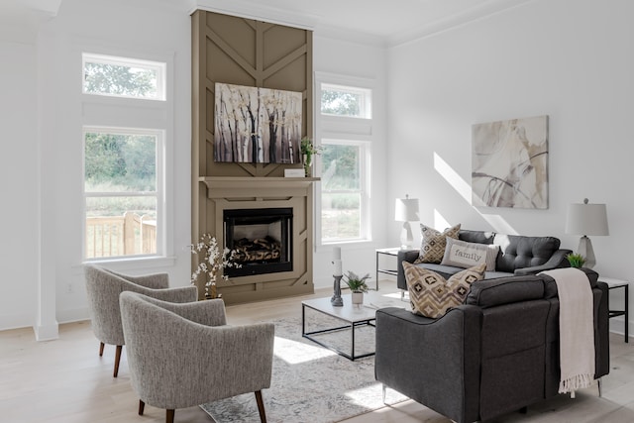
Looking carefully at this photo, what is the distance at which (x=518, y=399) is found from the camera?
291 centimetres

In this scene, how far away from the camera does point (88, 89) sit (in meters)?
5.44

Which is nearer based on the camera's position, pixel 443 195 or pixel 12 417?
pixel 12 417

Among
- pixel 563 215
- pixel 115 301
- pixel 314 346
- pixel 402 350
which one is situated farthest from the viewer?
pixel 563 215

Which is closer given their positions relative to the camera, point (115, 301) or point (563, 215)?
point (115, 301)

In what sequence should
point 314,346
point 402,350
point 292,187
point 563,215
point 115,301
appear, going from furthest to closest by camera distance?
point 292,187 > point 563,215 > point 314,346 > point 115,301 > point 402,350

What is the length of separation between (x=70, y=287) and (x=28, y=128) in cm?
165

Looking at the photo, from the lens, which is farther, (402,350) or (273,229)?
(273,229)

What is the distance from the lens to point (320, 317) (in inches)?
213

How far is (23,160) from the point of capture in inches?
204

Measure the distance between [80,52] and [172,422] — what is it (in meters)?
4.05

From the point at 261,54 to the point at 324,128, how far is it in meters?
1.31

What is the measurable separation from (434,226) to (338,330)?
245 cm

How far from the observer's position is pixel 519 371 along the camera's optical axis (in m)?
2.90

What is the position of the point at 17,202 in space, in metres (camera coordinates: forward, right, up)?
(5.18, -2.98, 0.09)

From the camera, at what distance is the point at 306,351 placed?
172 inches

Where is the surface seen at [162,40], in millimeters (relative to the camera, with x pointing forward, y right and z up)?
(5773, -1709, 1902)

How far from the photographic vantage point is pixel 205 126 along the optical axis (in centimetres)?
588

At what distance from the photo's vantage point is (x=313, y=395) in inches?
136

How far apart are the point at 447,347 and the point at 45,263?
3.70 m

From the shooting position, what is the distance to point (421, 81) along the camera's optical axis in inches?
275

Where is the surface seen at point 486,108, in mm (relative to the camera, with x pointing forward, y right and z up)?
(6109, 1995, 1210)

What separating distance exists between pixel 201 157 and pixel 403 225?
2789 mm
